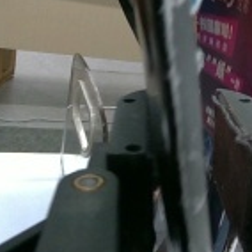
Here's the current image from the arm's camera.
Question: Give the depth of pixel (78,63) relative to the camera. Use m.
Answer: 0.34 m

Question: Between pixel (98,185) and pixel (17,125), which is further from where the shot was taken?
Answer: Pixel (17,125)

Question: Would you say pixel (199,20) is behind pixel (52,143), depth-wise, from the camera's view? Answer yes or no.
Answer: No

